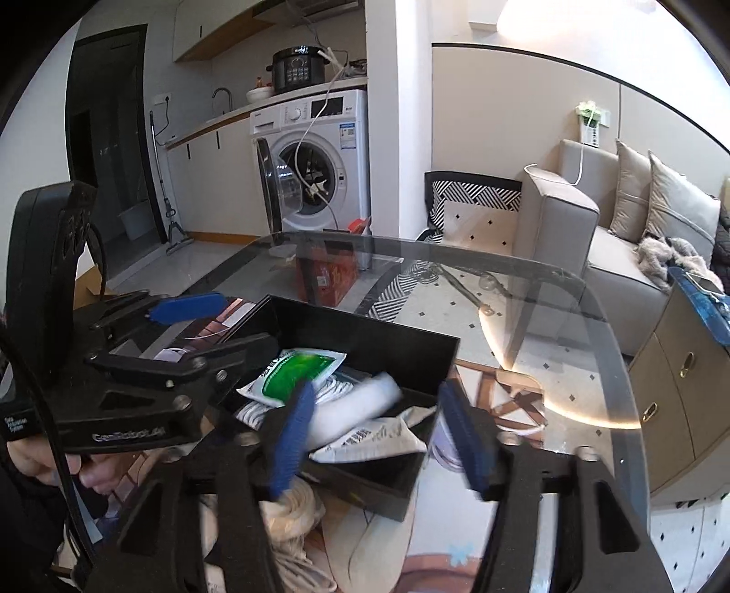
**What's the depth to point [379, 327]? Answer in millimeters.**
The camera is 213 millimeters from point [379, 327].

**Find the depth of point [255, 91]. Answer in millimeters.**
I'd estimate 983 millimeters.

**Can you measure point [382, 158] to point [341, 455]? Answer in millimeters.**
Estimated: 1095 millimeters.

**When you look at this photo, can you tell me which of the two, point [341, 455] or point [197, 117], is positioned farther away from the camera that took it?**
Probably point [197, 117].

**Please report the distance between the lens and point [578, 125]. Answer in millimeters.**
Looks like 889 millimeters.

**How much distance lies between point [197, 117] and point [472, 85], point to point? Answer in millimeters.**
Estimated: 2116 millimeters.

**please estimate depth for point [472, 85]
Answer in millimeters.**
It's roughly 1017 millimeters from the lens.

